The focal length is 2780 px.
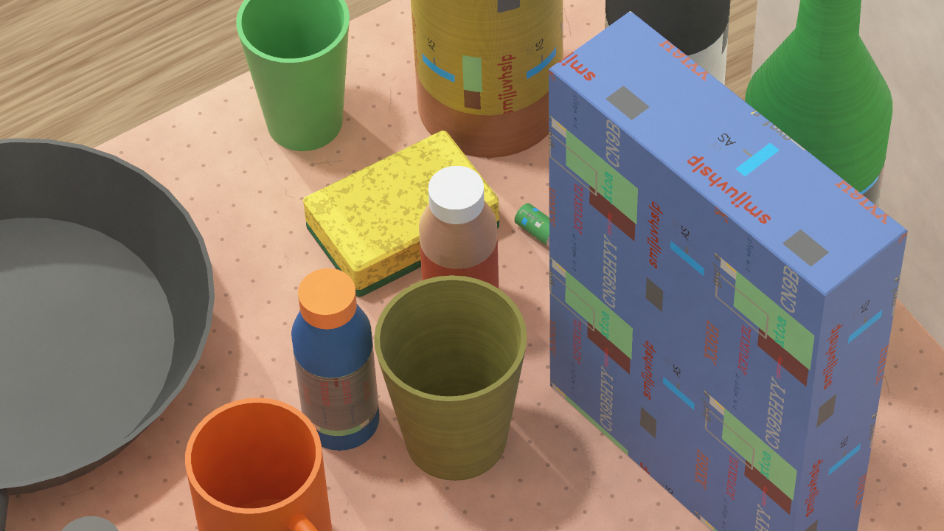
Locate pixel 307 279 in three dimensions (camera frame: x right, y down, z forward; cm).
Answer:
(-8.6, 0.7, 145.7)

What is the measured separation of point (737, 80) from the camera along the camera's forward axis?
285.0 cm

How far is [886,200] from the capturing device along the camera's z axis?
6.438 feet

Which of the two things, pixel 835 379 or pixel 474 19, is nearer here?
pixel 835 379

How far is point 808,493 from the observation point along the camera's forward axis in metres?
1.400

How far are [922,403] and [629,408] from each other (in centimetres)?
17.5

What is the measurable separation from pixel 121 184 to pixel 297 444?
23.3 centimetres

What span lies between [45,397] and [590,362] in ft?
1.016

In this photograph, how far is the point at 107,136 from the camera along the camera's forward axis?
282.7 centimetres

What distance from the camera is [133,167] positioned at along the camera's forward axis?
1.601 meters

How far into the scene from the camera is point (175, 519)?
1513 mm

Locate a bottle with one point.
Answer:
(459, 228)

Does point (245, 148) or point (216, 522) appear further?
point (245, 148)

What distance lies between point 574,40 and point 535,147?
8.7cm

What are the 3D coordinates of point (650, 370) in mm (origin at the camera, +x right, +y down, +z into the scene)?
(92, 55, 1443)

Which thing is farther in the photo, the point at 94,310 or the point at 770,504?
the point at 94,310

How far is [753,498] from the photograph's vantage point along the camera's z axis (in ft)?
4.707

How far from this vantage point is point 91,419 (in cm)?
154.8
